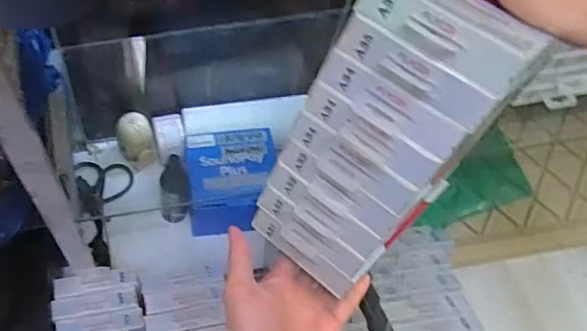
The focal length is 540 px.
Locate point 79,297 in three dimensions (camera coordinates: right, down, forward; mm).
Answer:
(-255, 157, 601)

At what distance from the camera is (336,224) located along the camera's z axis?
1.444 feet

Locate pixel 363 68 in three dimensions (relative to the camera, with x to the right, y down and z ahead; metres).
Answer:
(0.041, -0.061, 0.381)

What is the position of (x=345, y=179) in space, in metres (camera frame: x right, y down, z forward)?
(0.035, 0.012, 0.415)

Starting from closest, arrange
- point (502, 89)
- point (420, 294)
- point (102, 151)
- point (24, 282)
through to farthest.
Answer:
point (502, 89)
point (24, 282)
point (420, 294)
point (102, 151)

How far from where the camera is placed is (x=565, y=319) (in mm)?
952

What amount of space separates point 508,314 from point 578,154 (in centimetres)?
26.7

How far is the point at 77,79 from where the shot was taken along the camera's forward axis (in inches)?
32.21

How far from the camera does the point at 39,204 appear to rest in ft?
1.472

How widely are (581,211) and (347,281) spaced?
58.3 cm

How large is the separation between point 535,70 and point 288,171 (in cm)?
33.2

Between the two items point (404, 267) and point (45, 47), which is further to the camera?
point (404, 267)

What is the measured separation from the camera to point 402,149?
0.386m

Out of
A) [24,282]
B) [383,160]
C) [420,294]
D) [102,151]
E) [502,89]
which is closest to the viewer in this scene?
[502,89]

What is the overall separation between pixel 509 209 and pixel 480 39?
592 mm

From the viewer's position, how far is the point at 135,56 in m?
0.769

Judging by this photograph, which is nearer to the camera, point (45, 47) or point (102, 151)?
point (45, 47)

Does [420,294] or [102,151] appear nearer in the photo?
[420,294]

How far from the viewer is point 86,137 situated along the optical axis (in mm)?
848

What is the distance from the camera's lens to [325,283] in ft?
1.539

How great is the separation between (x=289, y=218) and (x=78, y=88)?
52.1 centimetres

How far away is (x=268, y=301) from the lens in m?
0.447

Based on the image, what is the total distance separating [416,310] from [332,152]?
0.348 m
